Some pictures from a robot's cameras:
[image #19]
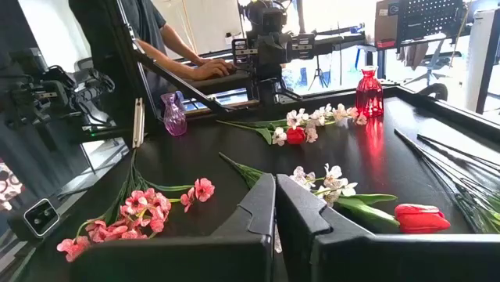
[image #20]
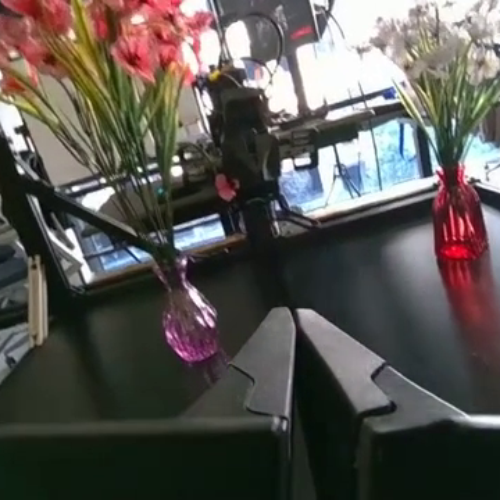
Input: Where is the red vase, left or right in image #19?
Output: right
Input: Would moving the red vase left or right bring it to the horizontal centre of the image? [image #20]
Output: left
